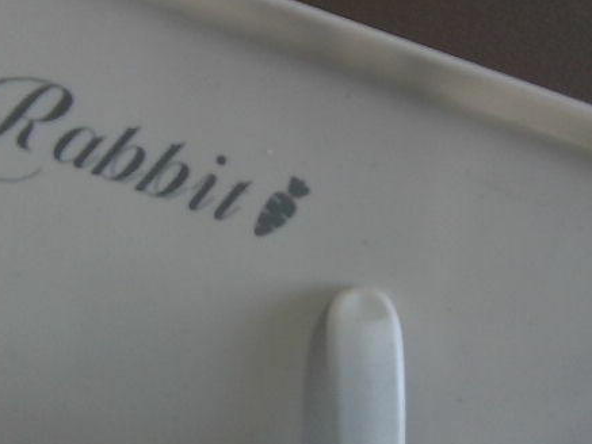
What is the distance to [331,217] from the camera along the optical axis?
151 mm

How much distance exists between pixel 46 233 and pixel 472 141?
10.6 cm

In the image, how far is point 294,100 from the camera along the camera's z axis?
0.484 ft

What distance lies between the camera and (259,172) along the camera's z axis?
0.494 ft

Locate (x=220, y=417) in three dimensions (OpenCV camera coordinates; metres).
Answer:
(-0.019, 0.048, 0.159)

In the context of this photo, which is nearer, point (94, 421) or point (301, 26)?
point (301, 26)

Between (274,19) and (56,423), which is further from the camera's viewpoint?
(56,423)

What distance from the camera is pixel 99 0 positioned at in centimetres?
14.8

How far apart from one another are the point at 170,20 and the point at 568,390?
0.426ft

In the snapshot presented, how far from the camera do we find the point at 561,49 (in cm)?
14.2

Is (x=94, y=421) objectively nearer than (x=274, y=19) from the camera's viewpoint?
No

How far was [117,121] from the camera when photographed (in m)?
0.152

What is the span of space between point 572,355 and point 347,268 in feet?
0.188

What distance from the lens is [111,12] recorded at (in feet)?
0.486

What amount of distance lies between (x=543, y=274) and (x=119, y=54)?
0.114m

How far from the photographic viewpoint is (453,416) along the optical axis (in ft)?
0.507

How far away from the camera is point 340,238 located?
15.1 centimetres

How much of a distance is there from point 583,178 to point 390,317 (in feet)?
0.182

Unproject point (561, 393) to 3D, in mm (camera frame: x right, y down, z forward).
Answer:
(64, 41, 152)

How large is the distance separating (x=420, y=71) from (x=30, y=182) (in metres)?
0.098

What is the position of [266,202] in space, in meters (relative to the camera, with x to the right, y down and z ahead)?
(-0.007, -0.005, 0.152)
